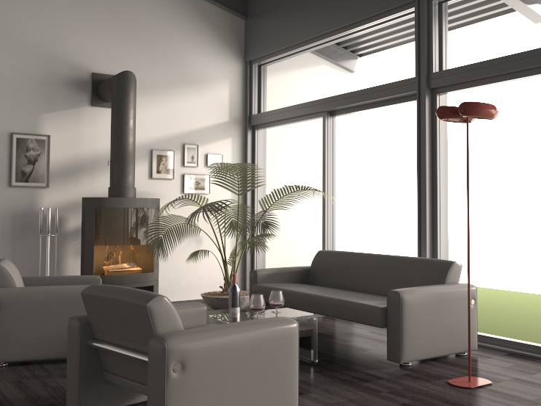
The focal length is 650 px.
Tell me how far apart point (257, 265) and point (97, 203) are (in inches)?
95.6

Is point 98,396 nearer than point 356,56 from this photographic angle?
Yes

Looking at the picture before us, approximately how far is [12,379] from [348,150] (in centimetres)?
619

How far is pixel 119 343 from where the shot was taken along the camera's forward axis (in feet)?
10.8

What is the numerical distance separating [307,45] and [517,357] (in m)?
4.22

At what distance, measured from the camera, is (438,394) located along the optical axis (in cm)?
391

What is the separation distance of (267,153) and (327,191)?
1.77m

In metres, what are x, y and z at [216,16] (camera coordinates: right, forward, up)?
(-0.70, 8.37, 2.41)

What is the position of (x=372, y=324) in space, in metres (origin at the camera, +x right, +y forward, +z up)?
(0.74, 4.71, -0.88)

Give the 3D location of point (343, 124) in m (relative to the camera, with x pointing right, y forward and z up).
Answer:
(1.08, 9.49, 1.16)

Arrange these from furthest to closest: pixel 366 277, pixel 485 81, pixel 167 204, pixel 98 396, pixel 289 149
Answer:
pixel 289 149 → pixel 167 204 → pixel 366 277 → pixel 485 81 → pixel 98 396

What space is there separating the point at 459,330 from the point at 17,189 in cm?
481

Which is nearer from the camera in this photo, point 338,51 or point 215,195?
point 215,195

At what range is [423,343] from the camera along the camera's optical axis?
4662mm

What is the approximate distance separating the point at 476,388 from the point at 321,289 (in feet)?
6.24

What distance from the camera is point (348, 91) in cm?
954

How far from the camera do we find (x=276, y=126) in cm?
816

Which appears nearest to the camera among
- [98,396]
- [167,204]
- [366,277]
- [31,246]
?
[98,396]

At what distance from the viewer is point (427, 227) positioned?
5799 mm

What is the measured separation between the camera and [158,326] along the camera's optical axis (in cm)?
302

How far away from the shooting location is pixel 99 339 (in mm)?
3458

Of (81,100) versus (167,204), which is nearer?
(81,100)

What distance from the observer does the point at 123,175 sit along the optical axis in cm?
703
